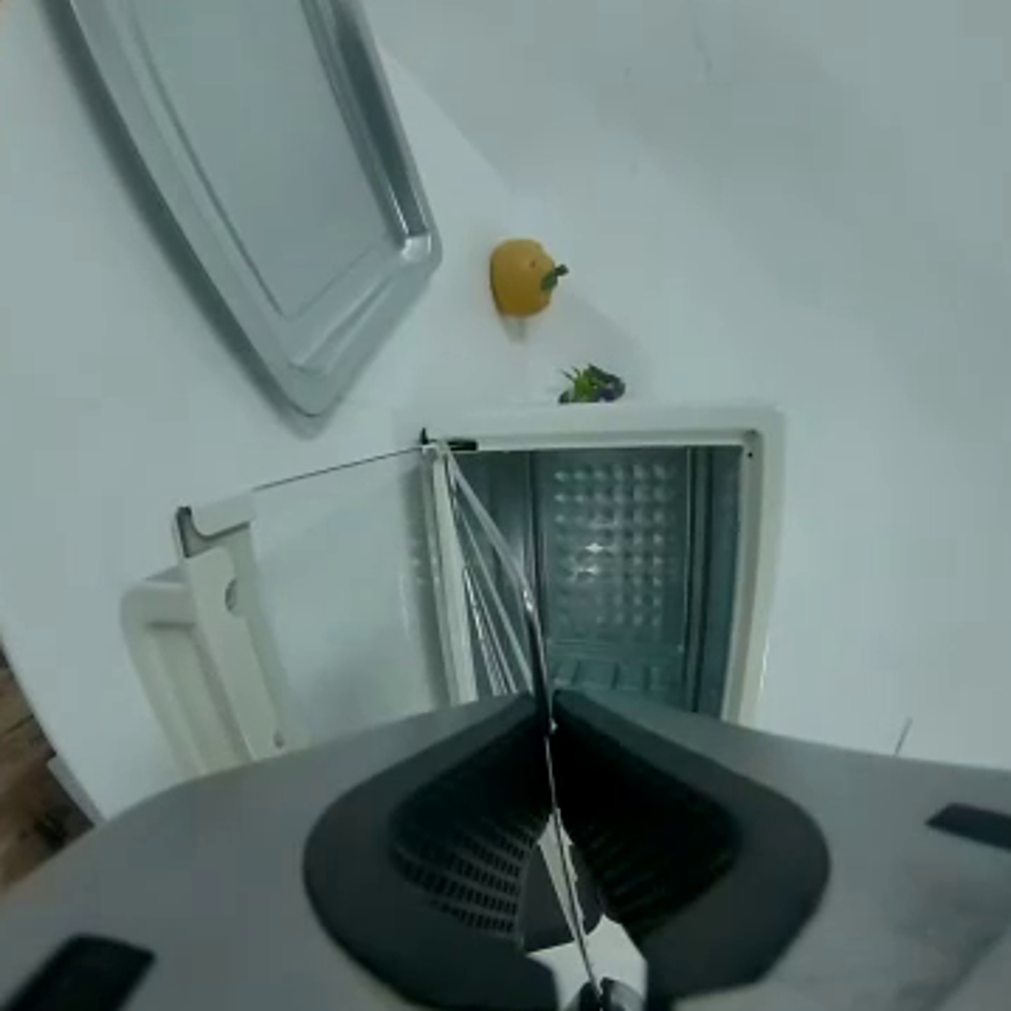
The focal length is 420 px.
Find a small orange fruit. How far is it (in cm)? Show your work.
Location: (525, 280)
Endpoints: (529, 240), (529, 314)
Span in the image = 314 - 240 = 74 px
Actual span ≈ 9.0 cm
Distance = focal length × actual span / span in the image = 420 × 9.0 / 74 = 51.1 cm
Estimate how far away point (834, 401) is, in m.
0.530
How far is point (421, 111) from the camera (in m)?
0.306
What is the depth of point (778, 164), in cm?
47.1
